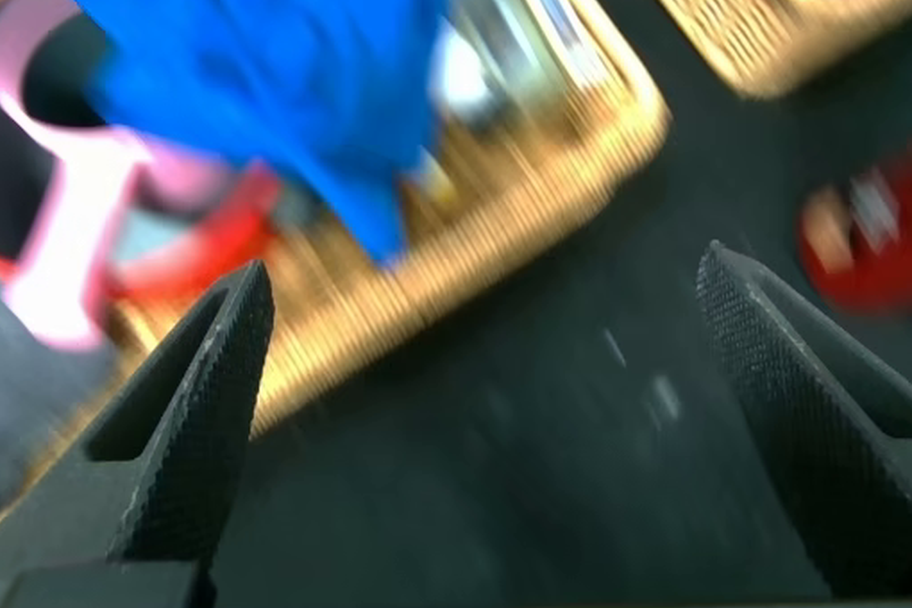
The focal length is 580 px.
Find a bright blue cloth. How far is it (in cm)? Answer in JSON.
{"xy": [267, 68], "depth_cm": 19.0}
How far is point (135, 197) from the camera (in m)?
0.243
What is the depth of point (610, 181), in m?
0.306
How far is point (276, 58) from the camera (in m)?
0.191
